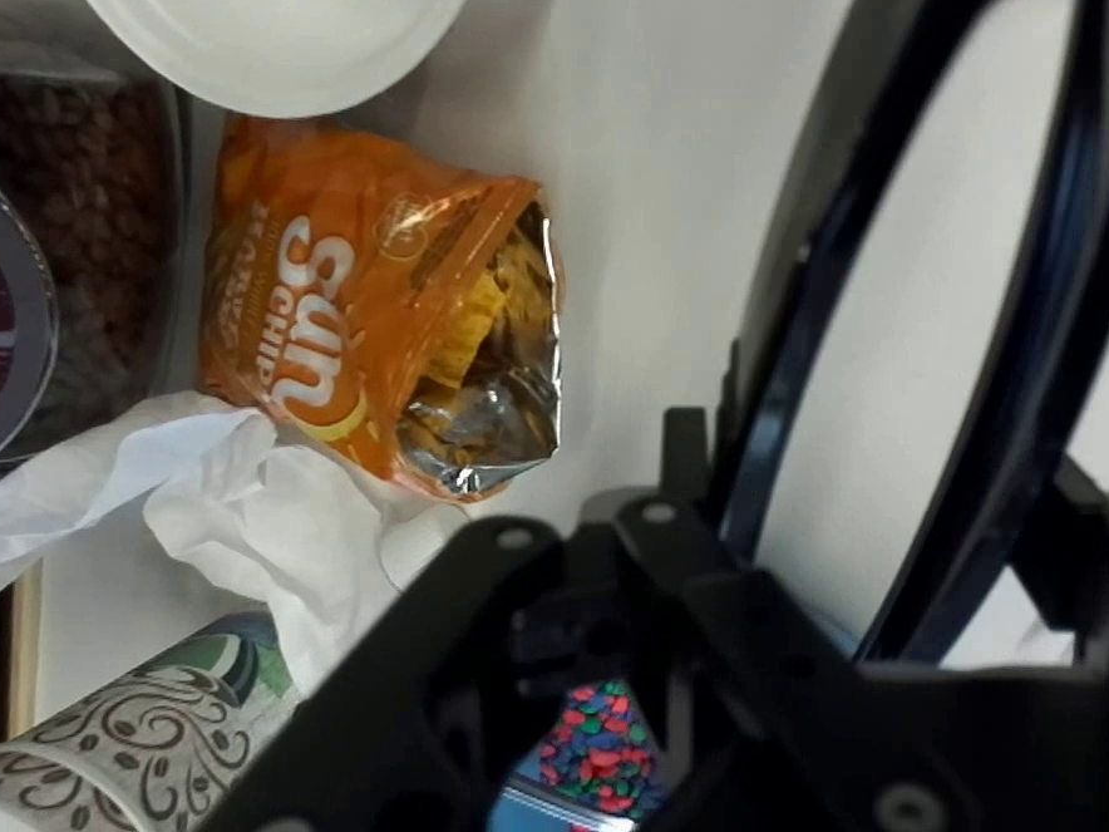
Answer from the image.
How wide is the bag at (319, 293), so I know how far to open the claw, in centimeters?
12.3 cm

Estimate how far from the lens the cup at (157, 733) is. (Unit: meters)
0.338 m

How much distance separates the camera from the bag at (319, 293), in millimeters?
270 mm

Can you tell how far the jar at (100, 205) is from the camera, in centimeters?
28.2 cm

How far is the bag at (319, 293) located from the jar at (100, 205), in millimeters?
78 mm

